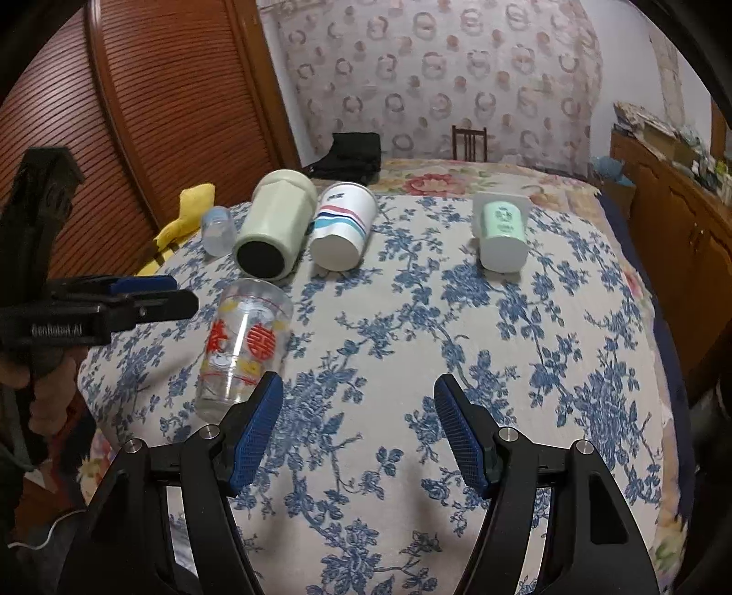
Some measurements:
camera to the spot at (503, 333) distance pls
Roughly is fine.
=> approx. 8 inches
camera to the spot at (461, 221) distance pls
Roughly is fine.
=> approx. 13 inches
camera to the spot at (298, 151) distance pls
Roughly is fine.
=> approx. 82 inches
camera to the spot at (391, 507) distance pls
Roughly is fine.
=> approx. 5 inches
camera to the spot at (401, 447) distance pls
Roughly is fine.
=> approx. 6 inches
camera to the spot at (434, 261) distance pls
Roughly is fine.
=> approx. 11 inches
